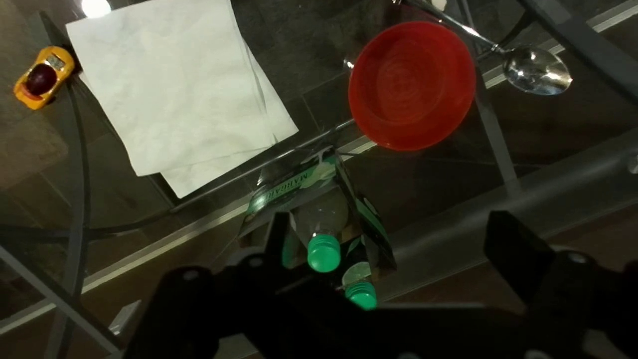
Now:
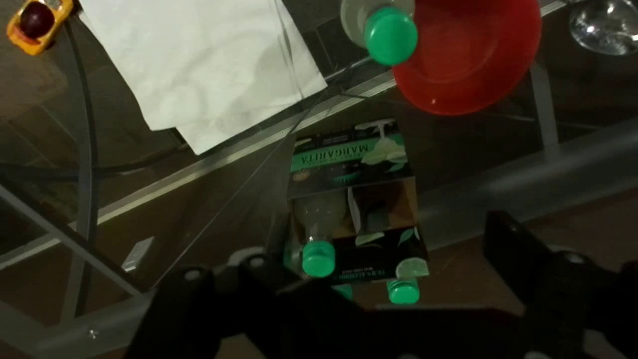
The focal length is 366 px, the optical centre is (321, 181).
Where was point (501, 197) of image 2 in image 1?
[472, 233]
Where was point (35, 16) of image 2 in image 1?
[40, 75]
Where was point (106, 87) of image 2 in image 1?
[105, 153]
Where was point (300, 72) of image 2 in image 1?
[273, 119]
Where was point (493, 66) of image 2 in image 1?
[442, 108]
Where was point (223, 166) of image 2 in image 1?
[215, 226]
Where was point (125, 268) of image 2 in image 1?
[109, 333]
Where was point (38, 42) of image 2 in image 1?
[40, 98]
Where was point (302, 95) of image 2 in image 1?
[276, 140]
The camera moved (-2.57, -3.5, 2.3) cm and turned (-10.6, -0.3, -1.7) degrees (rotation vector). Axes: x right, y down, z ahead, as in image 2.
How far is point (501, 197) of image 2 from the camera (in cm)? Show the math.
In image 1: (472, 233)
Lens distortion: small
Corrected for the turn = (472, 233) rotated by (10.6, 0.3, 1.7) degrees = (472, 169)
Disparity in x = 472 − 501 = -29 px
Pixels from centre = 472 − 321 = 151 px
Depth = (focal length × move right − pixels from centre × move ahead) ÷ disparity = (366 × (-2.57) − 151 × 2.3) ÷ (-29) = (-940.62 − 347.3) ÷ (-29) = -1287.92 ÷ (-29) = 44.4 cm
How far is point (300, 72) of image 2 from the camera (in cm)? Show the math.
In image 1: (273, 119)
Lens distortion: small
Corrected for the turn = (273, 119) rotated by (10.6, 0.3, 1.7) degrees = (276, 45)
Disparity in y = 45 − 72 = -27 px
Pixels from centre = 45 − 181 = -136 px
Depth = (focal length × move down − pixels from centre × move ahead) ÷ disparity = (366 × (-3.5) − (-136) × 2.3) ÷ (-27) = (-1281 − (-312.8)) ÷ (-27) = -968.2 ÷ (-27) = 35.9 cm
